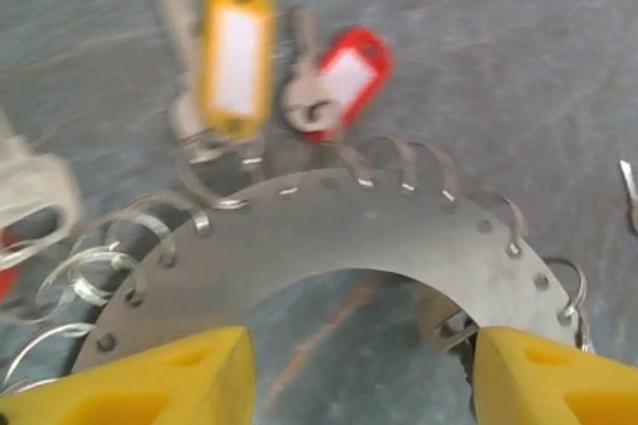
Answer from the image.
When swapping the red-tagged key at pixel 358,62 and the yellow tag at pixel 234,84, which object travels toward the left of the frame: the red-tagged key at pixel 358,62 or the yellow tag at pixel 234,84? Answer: the red-tagged key
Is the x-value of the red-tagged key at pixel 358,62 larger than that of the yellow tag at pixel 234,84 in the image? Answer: yes
